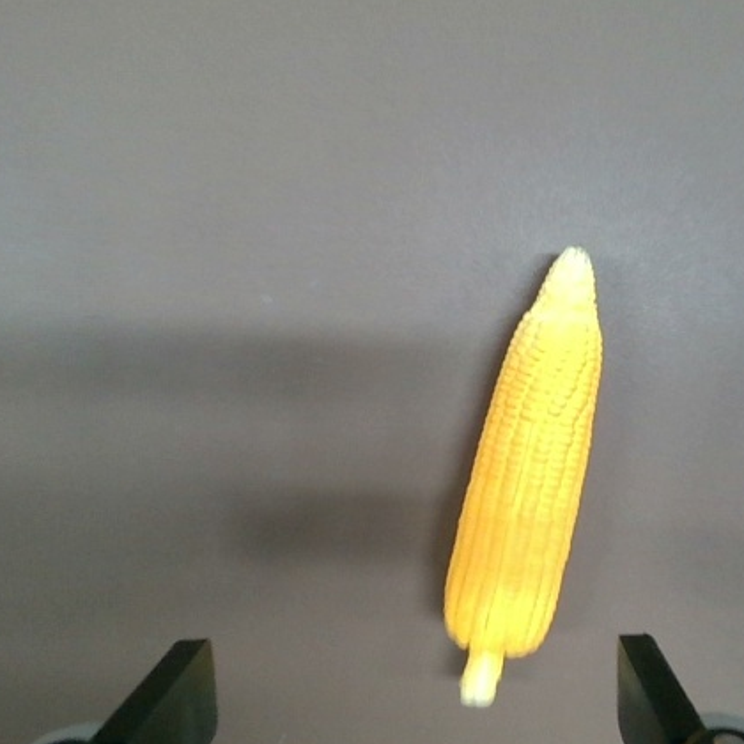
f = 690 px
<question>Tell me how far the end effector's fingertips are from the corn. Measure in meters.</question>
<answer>0.114 metres</answer>
